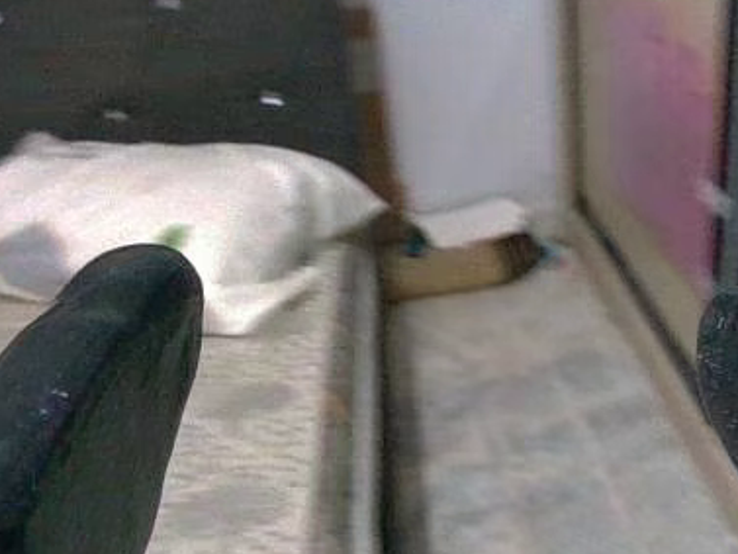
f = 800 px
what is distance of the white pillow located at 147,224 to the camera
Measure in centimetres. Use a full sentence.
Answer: The white pillow located at 147,224 is at a depth of 97.9 cm.
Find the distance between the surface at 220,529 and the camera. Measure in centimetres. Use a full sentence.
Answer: The estimated depth of the surface at 220,529 from the camera is 67.6 cm.
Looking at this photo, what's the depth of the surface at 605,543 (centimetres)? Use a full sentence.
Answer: The depth of the surface at 605,543 is 106.4 cm.
